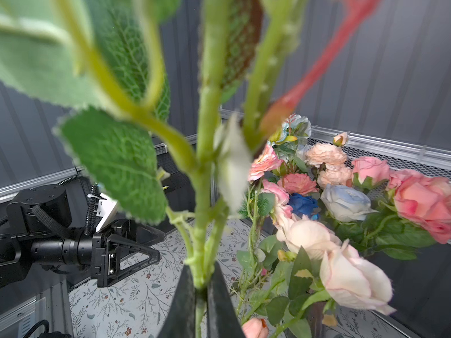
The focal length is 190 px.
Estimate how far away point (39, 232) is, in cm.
28.0
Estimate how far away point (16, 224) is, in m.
0.269
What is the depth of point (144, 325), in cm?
56.7
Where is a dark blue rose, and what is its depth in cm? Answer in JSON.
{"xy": [302, 203], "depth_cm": 29.5}
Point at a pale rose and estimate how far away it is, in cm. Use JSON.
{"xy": [355, 281], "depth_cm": 18.8}
